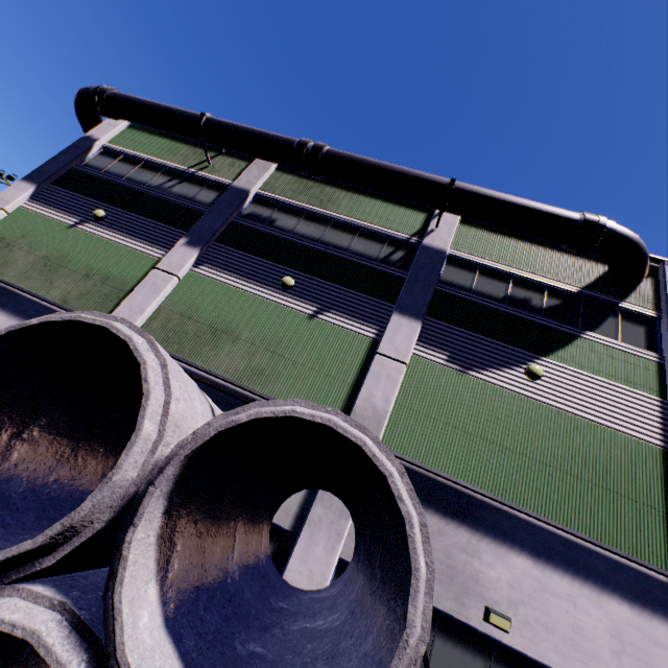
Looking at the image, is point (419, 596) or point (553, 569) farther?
point (553, 569)

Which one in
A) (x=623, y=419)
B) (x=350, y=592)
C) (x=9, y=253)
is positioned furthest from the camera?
(x=9, y=253)

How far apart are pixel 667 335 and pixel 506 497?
751 cm

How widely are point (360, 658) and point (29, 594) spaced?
2.18 m

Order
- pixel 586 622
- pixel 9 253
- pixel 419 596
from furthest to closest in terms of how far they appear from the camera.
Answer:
pixel 9 253
pixel 586 622
pixel 419 596

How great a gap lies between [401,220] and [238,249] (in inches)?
246

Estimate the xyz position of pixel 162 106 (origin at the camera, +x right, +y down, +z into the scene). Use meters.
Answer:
(-7.02, -9.28, 13.65)

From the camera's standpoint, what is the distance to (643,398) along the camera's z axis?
369 inches

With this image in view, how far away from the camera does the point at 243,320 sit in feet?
34.6

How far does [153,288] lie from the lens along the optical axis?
1090 cm

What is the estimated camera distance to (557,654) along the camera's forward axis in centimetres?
667

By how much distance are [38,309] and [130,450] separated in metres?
11.7

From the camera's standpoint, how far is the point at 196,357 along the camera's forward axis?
9.90 metres

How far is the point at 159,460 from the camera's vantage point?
254 centimetres

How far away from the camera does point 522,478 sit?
27.2 ft

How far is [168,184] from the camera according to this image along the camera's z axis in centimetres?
1408

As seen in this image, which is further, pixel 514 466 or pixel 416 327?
pixel 416 327

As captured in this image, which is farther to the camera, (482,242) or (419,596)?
(482,242)

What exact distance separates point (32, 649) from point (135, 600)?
241 cm

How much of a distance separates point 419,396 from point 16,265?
14.2 m

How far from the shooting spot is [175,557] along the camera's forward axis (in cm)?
268

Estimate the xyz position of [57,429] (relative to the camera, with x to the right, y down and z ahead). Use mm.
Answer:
(-3172, 1097, 3838)

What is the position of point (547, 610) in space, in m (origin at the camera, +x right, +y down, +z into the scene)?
(4.49, 5.81, 7.02)
